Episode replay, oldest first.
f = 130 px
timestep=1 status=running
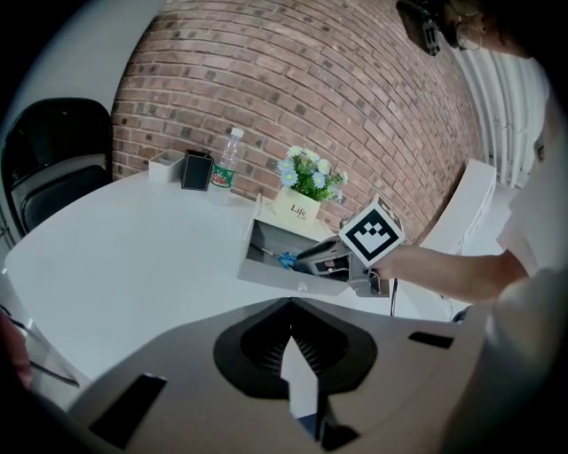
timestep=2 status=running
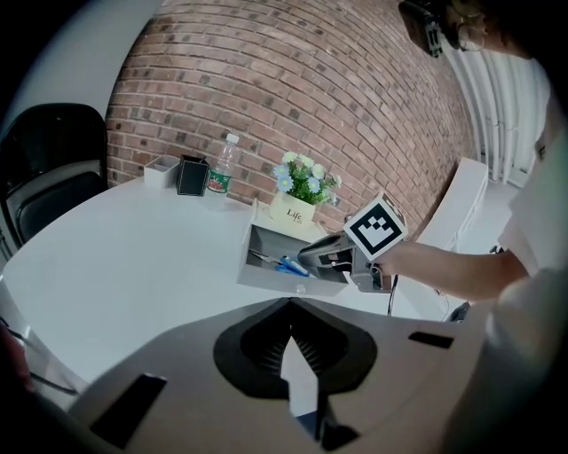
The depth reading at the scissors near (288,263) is 29.8 centimeters.
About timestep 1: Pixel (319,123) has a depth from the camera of 43.3 centimeters.
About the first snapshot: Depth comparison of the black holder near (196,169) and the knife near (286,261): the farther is the black holder.
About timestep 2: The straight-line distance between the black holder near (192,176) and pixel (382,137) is 83.8 centimeters.
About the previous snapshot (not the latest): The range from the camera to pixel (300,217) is 34.0 centimeters.
